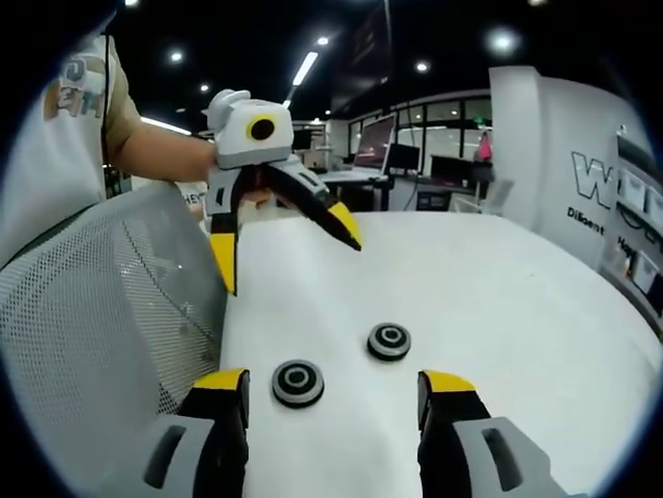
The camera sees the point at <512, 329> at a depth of 21.7 cm.
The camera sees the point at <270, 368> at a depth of 18.1 cm.
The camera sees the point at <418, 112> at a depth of 300.2 cm.
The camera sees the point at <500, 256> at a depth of 43.3 cm.
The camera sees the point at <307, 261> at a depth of 37.3 cm.
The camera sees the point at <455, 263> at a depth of 39.1 cm.
